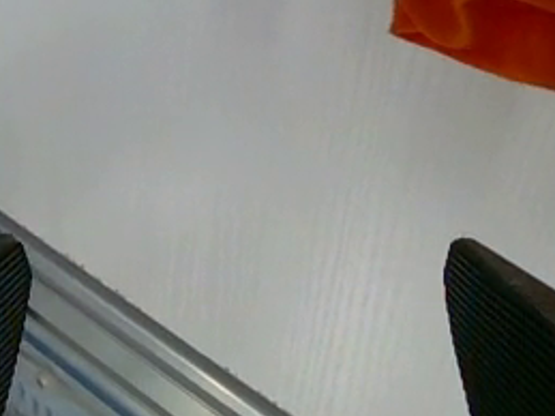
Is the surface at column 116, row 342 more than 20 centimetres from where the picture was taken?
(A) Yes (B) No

(A) Yes

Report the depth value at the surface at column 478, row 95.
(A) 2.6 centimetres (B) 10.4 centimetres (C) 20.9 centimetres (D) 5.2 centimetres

(C) 20.9 centimetres

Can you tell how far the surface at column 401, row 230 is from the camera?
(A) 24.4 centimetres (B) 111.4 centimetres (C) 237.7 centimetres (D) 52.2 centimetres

(A) 24.4 centimetres

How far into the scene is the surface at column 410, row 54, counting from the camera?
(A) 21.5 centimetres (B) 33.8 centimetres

(A) 21.5 centimetres

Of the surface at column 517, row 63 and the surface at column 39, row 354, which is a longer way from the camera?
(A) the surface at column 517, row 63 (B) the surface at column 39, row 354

(B) the surface at column 39, row 354

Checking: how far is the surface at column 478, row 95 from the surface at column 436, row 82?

1.2 centimetres

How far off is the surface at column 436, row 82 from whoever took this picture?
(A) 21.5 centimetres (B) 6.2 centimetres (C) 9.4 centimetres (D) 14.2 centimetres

(A) 21.5 centimetres

